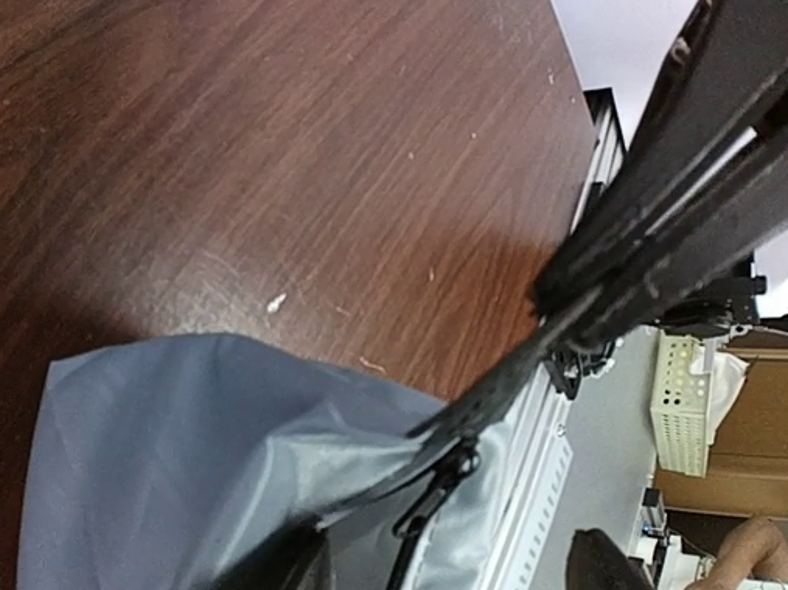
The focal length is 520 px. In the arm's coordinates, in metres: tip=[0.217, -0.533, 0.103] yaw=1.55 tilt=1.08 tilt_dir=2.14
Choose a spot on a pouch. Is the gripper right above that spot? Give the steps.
Pouch: at (199, 489)
Spot straight below the gripper: (430, 550)
Gap right in the picture: about -0.040 m
Gap up in the picture: about 0.018 m
Picture right, in the arm's axes = (cos(yaw), sin(yaw)) = (cos(1.55), sin(1.55)) = (0.021, 1.000)
Picture up, in the arm's axes = (-sin(yaw), cos(yaw)) = (-1.000, 0.021)
Move = gap right * picture right + gap up * picture up = -0.040 * (0.021, 1.000) + 0.018 * (-1.000, 0.021) = (-0.019, -0.040) m
Goal = tip + move = (0.217, -0.533) + (-0.019, -0.040) = (0.198, -0.573) m
Length of the move = sqrt((-0.019)^2 + (-0.040)^2) = 0.044 m
Lined up (within 0.02 m)? 0.044 >= 0.02, so no
